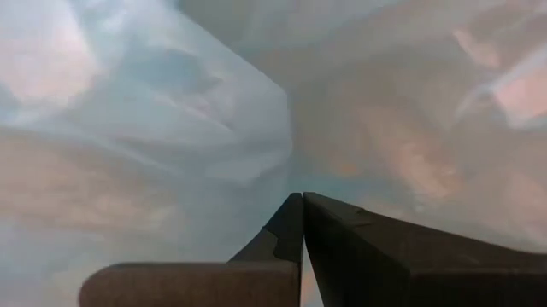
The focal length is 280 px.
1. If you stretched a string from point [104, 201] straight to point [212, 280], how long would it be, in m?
~0.128 meters
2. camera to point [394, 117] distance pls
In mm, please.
~149 millimeters
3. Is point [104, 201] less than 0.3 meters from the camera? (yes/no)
yes
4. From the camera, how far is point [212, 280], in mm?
~37 millimeters
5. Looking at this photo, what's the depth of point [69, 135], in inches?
~5.3 inches
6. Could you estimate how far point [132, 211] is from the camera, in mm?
~140 millimeters
